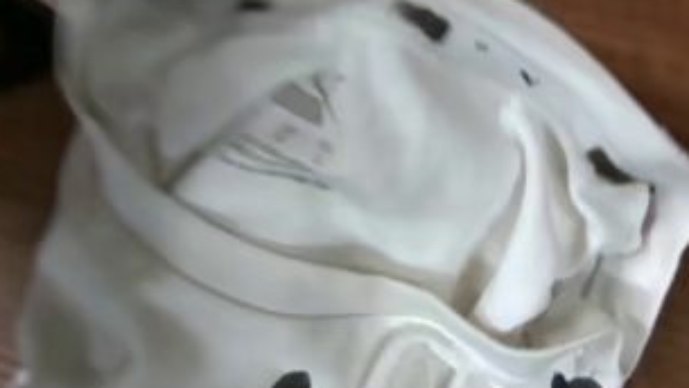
> Say the depth of the spot at (202, 377). I need it in inches.
Approximately 8.9 inches.
> Estimate the camera's range to the spot at (168, 41). I need it in inches.
Approximately 9.1 inches.
> What distance separates the spot at (570, 206) from the camera (inches)?
Approximately 7.4 inches.
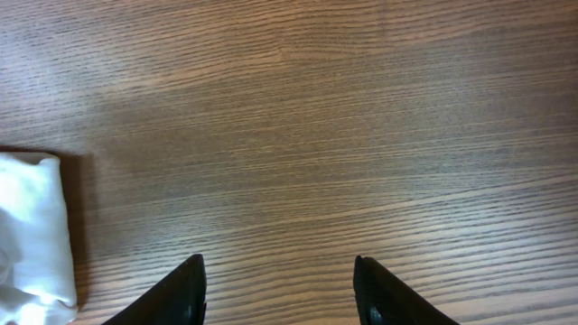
> Say the depth of the spot at (247, 145). I need it in inches.
Approximately 9.0 inches.
> Estimate the camera's range to the spot at (77, 190). I need it in inches.
Approximately 9.3 inches.
> What distance separates the spot at (543, 264) from the camera (inches)?
Approximately 10.0 inches.
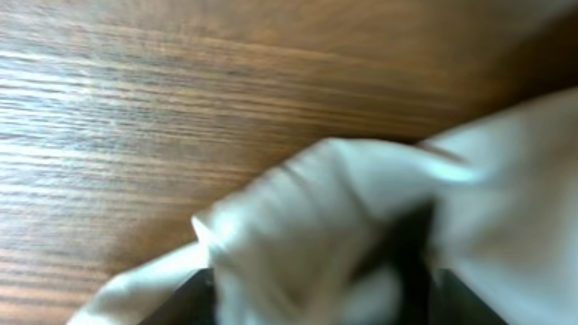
> Say the depth of the spot at (559, 108). I need it in inches.
Approximately 4.5 inches.
> Estimate the camera's range to the spot at (173, 188). I need it in inches.
Approximately 5.3 inches.
> What distance separates the spot at (203, 216) from the camera (inches)?
Approximately 5.4 inches.
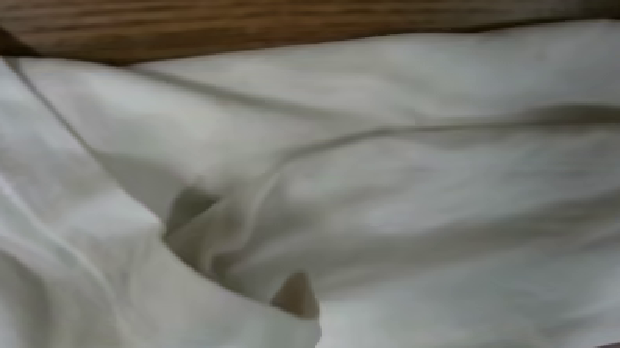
> Say the depth of the spot at (19, 223). I need it in inches.
Approximately 6.2 inches.
> Estimate the camera's range to the spot at (484, 89). I need it in inches.
Approximately 6.9 inches.
> What distance separates the spot at (494, 186) from the camera (inches)?
Approximately 7.5 inches.
